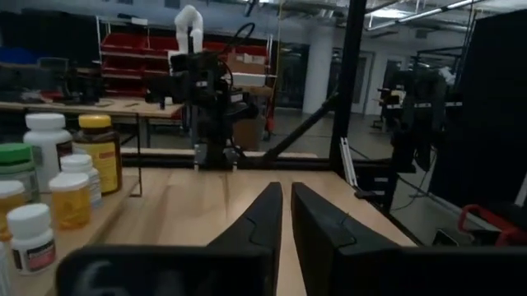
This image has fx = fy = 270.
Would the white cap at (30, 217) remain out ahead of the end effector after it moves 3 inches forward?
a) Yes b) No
a)

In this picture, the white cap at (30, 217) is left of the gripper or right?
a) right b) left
b)

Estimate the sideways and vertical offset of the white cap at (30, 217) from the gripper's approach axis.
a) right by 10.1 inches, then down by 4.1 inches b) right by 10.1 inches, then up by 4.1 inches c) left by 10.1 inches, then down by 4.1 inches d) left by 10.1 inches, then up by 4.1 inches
c)

